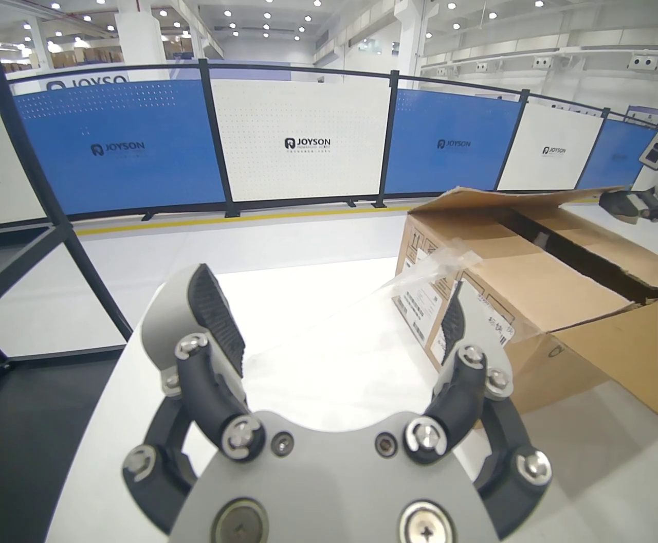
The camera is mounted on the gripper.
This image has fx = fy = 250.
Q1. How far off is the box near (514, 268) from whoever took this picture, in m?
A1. The box near (514, 268) sits about 0.238 metres away.

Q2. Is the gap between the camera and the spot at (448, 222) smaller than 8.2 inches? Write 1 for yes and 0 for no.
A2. 0

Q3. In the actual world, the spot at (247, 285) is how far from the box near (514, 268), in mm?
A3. I'd say 413 millimetres.

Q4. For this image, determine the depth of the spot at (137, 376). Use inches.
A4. Around 12.1 inches.

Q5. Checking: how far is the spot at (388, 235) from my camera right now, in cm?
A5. Maybe 210.1 centimetres.

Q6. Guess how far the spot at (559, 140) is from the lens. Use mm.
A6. 2660 millimetres, roughly.

